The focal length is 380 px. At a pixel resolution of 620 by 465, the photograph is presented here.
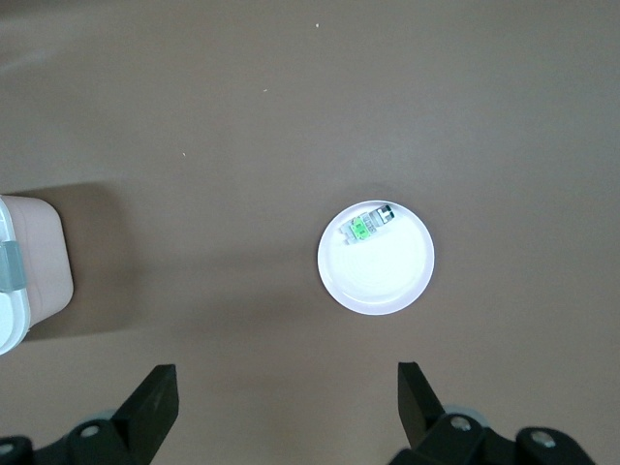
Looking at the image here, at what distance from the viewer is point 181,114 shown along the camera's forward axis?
0.606m

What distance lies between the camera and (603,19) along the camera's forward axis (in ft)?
1.828

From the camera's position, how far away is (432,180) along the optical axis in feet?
1.951

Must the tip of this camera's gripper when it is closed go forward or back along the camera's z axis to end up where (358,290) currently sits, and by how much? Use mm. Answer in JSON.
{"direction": "forward", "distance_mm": 452}

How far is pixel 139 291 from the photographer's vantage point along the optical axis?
2.100ft

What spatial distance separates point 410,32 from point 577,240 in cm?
42.2

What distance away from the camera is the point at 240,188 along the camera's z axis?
2.011 feet

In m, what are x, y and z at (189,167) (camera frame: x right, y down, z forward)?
(-0.201, -0.110, 0.614)

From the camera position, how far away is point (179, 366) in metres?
0.650

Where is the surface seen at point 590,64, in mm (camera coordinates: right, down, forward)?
(423, -258, 564)

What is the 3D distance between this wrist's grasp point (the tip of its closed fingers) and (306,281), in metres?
0.459

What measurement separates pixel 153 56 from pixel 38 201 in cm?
30.1

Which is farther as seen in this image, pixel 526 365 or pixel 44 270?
pixel 526 365

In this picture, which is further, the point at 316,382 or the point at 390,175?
the point at 316,382

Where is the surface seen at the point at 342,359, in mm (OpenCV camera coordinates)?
(51, 213, 633)

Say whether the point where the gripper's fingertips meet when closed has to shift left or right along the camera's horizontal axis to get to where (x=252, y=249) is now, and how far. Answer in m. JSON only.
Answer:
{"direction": "left", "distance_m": 0.088}

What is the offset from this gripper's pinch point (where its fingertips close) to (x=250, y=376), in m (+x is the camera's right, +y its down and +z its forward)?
(-0.096, 0.186, 0.481)

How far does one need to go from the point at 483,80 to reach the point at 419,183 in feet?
0.603

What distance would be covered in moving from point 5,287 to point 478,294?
688 millimetres

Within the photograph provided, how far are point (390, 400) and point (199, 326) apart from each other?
1.151 feet

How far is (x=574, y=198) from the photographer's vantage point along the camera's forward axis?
1.921 ft

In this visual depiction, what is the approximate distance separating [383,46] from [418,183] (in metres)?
0.220

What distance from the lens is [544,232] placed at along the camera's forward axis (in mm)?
594

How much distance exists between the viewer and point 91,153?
62.0cm
